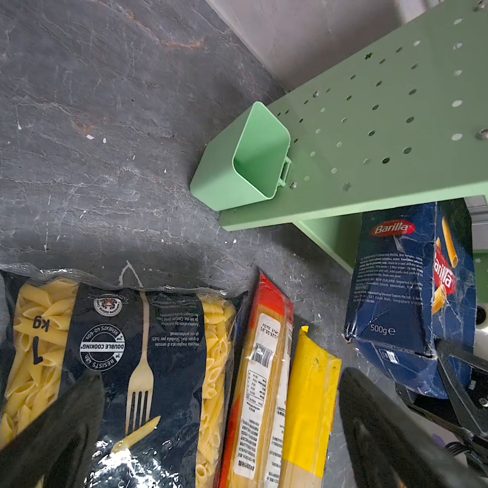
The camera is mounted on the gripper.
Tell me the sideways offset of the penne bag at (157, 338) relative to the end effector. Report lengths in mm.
Close to 52 millimeters left.

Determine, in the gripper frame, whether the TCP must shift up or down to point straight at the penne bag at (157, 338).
Move the gripper down.

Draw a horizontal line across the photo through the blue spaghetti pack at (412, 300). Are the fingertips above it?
No.

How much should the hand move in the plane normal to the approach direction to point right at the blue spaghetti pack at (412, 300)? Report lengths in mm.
Shift 157 millimeters right and 60 millimeters down.

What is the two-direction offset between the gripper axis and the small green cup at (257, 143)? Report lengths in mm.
Go 48 millimeters right and 27 millimeters up.

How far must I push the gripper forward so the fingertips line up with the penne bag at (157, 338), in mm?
Roughly 102 millimeters ahead of the tips.

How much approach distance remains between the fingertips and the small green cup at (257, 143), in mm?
Still 291 millimeters.

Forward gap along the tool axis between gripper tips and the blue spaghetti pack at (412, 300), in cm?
11.3 centimeters.

